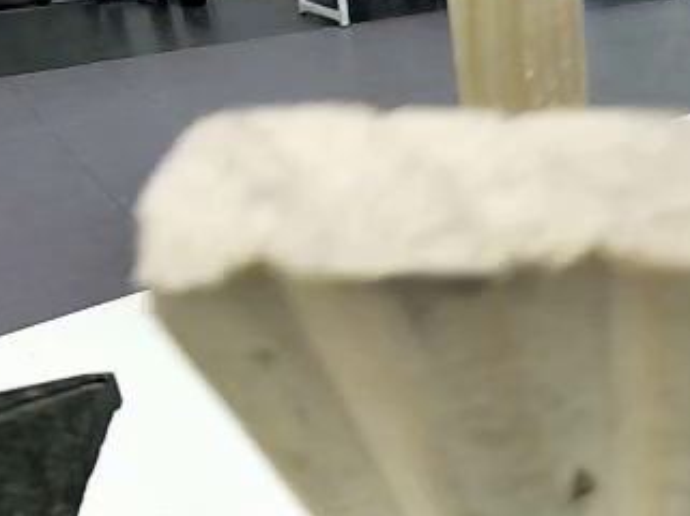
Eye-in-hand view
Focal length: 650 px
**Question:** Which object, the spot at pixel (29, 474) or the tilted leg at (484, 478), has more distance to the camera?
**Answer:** spot at pixel (29, 474)

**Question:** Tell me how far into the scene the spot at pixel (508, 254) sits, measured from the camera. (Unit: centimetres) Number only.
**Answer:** 6

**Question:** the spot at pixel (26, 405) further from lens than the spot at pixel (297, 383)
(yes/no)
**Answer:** yes

